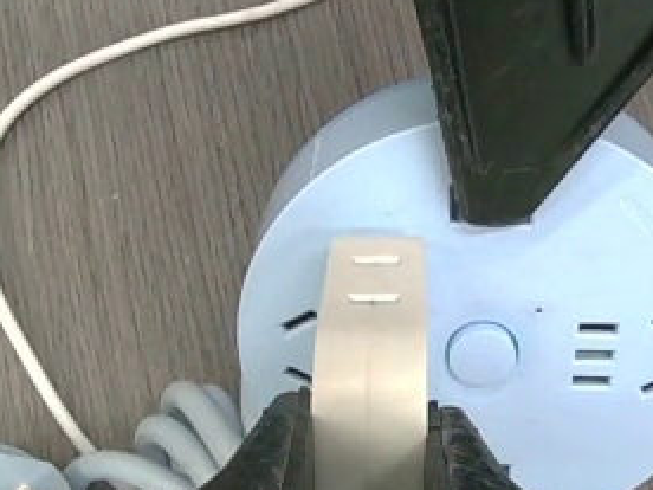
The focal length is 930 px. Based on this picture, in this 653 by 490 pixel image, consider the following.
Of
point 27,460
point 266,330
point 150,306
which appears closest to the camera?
point 266,330

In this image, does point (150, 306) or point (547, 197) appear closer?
point (547, 197)

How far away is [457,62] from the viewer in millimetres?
147

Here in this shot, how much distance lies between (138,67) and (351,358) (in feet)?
0.570

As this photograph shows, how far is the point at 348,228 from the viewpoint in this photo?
176 millimetres

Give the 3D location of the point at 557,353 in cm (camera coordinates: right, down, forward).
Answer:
(4.6, 2.2, 18.2)

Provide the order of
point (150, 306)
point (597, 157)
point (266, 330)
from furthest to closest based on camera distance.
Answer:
point (150, 306) → point (266, 330) → point (597, 157)

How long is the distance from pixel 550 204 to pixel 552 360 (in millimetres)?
34

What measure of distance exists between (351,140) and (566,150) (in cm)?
4.1

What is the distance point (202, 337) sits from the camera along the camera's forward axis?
26.2cm

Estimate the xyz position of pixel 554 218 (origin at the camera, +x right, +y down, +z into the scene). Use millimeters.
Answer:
(42, -5, 169)

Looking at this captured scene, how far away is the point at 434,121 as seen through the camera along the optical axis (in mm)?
167

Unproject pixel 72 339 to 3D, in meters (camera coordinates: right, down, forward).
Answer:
(-0.068, 0.026, 0.252)

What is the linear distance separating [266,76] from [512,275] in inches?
5.51

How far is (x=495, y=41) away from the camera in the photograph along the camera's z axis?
14.4cm

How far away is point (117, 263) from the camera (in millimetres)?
262

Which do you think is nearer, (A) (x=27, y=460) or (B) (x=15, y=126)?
(A) (x=27, y=460)

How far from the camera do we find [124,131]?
10.77 inches

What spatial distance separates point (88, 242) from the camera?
261 millimetres

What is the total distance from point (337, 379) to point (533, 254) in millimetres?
60

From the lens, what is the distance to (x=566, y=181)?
16.6cm

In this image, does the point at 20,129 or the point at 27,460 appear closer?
the point at 27,460

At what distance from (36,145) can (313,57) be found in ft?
0.291
